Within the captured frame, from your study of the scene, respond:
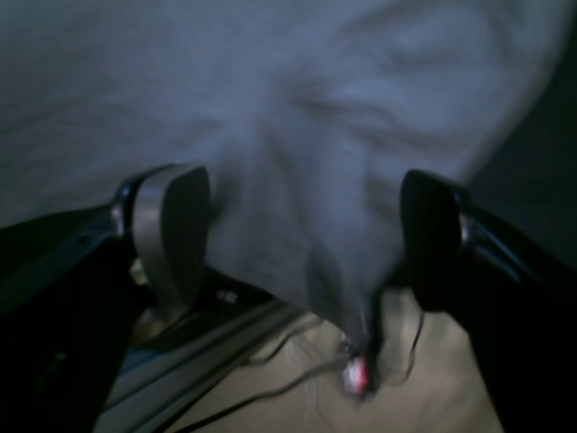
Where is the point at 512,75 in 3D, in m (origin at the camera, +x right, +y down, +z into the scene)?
(0.114, -0.071, 0.161)

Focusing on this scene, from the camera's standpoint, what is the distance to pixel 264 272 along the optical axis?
22.4cm

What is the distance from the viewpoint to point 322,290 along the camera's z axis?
0.681 feet

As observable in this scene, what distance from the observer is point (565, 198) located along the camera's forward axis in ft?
0.50

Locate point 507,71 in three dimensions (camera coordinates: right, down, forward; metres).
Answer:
(0.112, -0.073, 0.162)

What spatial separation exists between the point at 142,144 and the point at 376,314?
0.23m

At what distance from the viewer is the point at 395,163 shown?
0.18m

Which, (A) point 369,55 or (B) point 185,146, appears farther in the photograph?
(B) point 185,146

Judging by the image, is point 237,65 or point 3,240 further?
point 3,240

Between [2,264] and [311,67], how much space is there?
418mm

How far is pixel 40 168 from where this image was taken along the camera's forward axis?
34.8 cm

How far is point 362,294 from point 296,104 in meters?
0.13

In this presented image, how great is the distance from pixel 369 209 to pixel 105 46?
0.910 feet

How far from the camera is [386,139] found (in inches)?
7.40

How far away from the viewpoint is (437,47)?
6.94 inches

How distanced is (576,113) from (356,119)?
0.11m

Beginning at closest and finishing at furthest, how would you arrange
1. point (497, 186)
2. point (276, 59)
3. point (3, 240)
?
point (497, 186), point (276, 59), point (3, 240)

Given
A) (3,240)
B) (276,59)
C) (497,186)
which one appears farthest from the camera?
(3,240)

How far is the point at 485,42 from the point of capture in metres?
0.17

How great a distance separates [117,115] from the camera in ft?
0.96

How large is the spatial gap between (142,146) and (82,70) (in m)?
0.11

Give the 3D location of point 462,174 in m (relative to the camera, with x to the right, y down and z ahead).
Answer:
(0.093, -0.022, 0.171)

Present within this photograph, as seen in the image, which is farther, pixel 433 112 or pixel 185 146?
pixel 185 146
